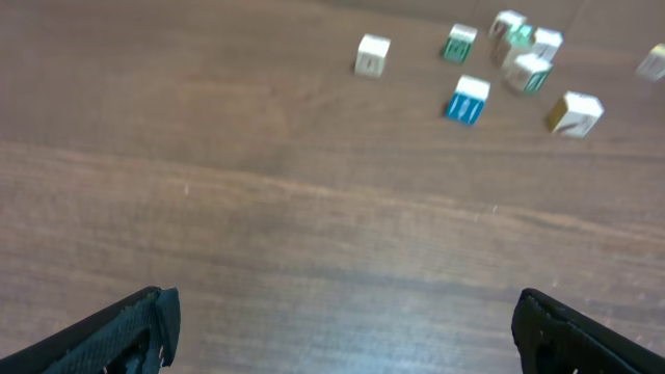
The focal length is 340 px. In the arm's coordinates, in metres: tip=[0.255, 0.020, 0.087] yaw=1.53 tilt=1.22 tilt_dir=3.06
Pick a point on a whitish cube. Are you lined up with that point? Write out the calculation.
Whitish cube: at (576, 113)
Spot straight below the gripper: below the image
Error right in the image ≈ 0.248 m
Error up in the image ≈ 0.237 m
Image right, in the arm's axes = (cos(yaw), sin(yaw)) = (cos(1.53), sin(1.53)) = (0.041, 0.999)
Image up, in the arm's axes = (-sin(yaw), cos(yaw)) = (-0.999, 0.041)
Move = error right × image right + error up × image up = 0.248 × (0.041, 0.999) + 0.237 × (-0.999, 0.041) = (-0.227, 0.257) m
New position = tip + move = (0.255, 0.020) + (-0.227, 0.257) = (0.028, 0.277) m
Length of the move = √((-0.227)² + 0.257²) = 0.343 m
Lined up (within 0.02 m)? 0.343 ≥ 0.02, so no
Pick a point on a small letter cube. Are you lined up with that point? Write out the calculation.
Small letter cube: at (464, 105)
Spot straight below the gripper: below the image
Error right in the image ≈ 0.137 m
Error up in the image ≈ 0.243 m
Image right, in the arm's axes = (cos(yaw), sin(yaw)) = (cos(1.53), sin(1.53)) = (0.041, 0.999)
Image up, in the arm's axes = (-sin(yaw), cos(yaw)) = (-0.999, 0.041)
Move = error right × image right + error up × image up = 0.137 × (0.041, 0.999) + 0.243 × (-0.999, 0.041) = (-0.237, 0.147) m
New position = tip + move = (0.255, 0.020) + (-0.237, 0.147) = (0.018, 0.167) m
Length of the move = √((-0.237)² + 0.147²) = 0.279 m
Lined up (within 0.02 m)? 0.279 ≥ 0.02, so no
